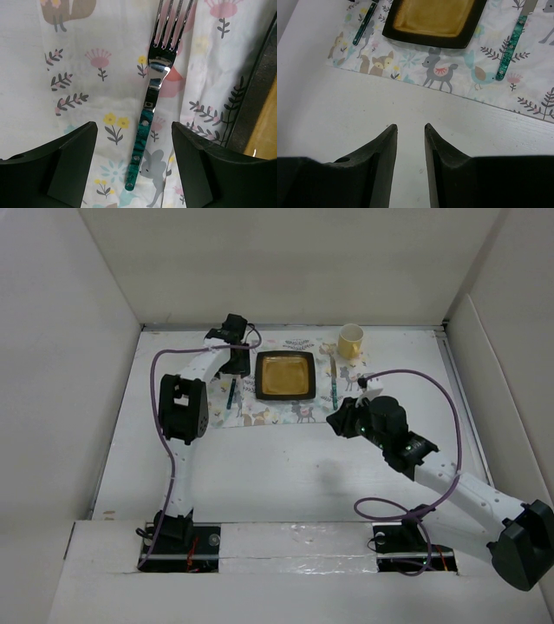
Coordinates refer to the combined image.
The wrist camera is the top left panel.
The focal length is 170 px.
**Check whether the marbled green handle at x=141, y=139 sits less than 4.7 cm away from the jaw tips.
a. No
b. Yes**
b. Yes

